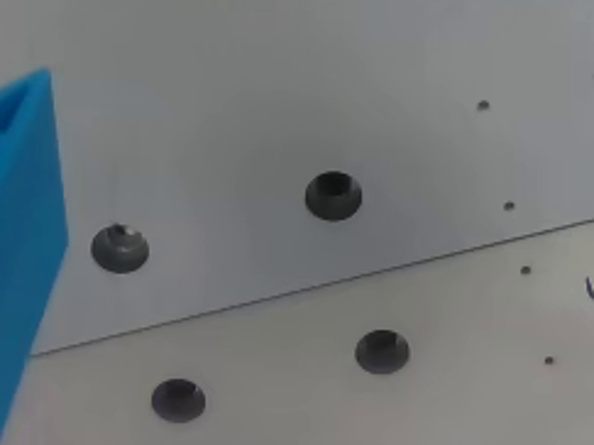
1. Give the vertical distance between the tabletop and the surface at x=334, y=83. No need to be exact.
0 mm
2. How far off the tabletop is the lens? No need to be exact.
405 mm
